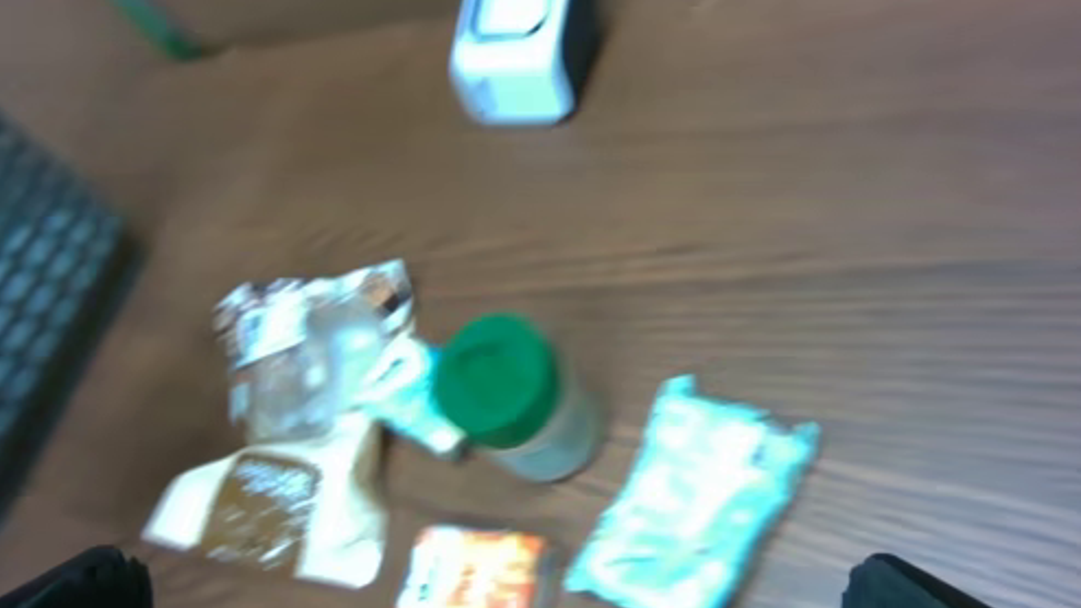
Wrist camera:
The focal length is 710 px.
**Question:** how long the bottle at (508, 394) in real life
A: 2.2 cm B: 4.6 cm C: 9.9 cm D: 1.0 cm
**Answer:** C: 9.9 cm

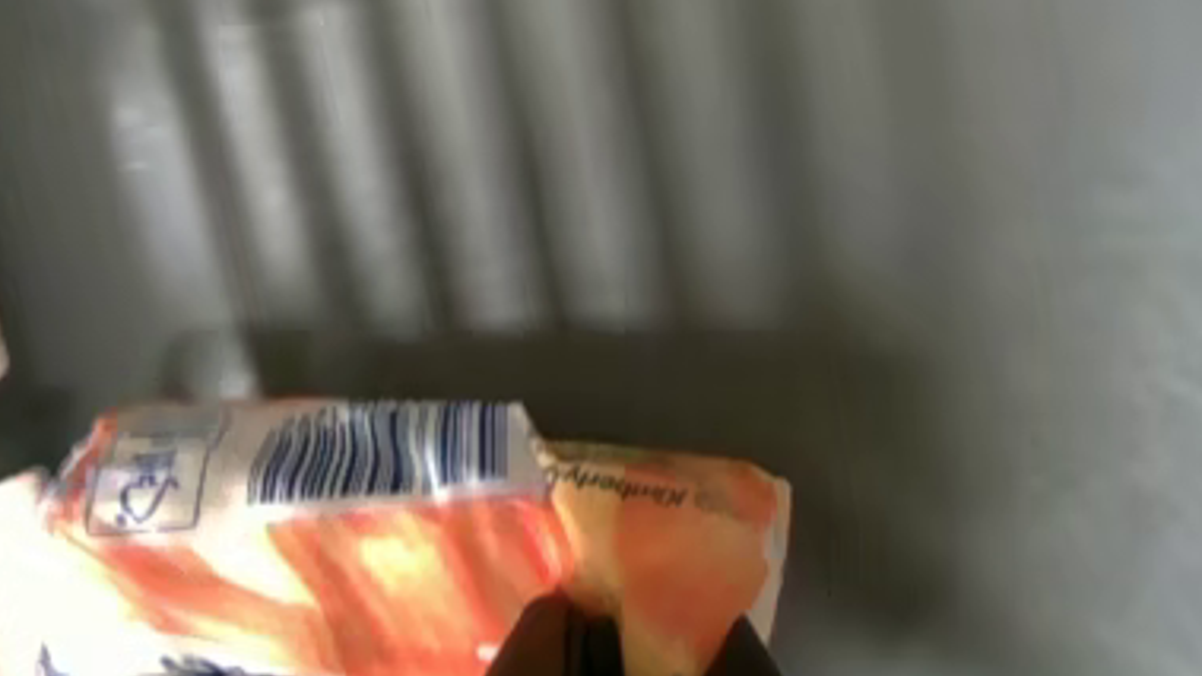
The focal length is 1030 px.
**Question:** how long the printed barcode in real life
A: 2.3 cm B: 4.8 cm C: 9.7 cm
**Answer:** A: 2.3 cm

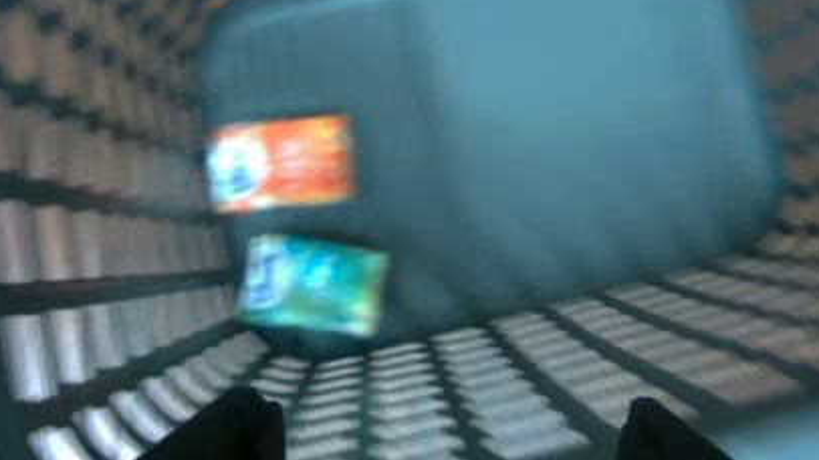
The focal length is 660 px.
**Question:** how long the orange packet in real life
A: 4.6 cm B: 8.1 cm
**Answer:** B: 8.1 cm

